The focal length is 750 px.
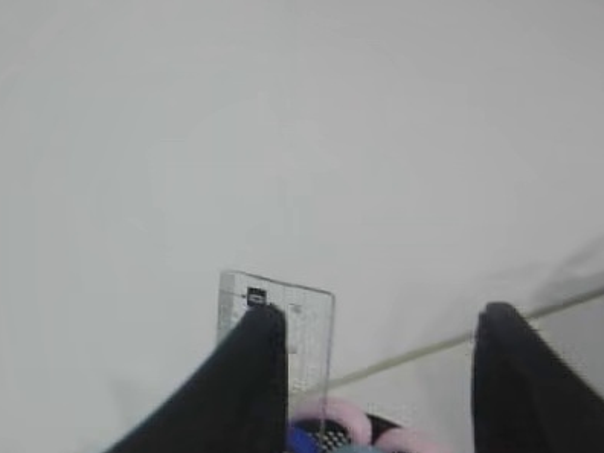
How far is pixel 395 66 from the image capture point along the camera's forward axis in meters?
0.541

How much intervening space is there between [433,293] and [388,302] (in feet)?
0.080

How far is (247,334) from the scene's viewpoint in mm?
108

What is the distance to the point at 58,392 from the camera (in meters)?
0.328

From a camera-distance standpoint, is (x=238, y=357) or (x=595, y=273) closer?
(x=238, y=357)

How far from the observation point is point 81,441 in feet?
1.022

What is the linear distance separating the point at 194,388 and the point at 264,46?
0.486 meters

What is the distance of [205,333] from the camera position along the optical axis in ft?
1.155

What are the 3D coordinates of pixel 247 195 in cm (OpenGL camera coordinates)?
(-3.0, 1.7, -42.5)

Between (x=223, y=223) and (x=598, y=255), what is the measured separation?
0.203 meters

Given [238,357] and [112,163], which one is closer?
[238,357]

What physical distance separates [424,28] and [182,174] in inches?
10.28

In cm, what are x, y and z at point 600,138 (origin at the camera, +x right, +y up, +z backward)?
(19.8, 5.8, -48.2)

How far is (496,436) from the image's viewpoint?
103 mm

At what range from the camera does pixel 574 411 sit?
85 mm

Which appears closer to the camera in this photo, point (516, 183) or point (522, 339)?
point (522, 339)

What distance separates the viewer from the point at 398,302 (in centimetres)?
36.8

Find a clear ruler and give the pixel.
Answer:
(292, 328)
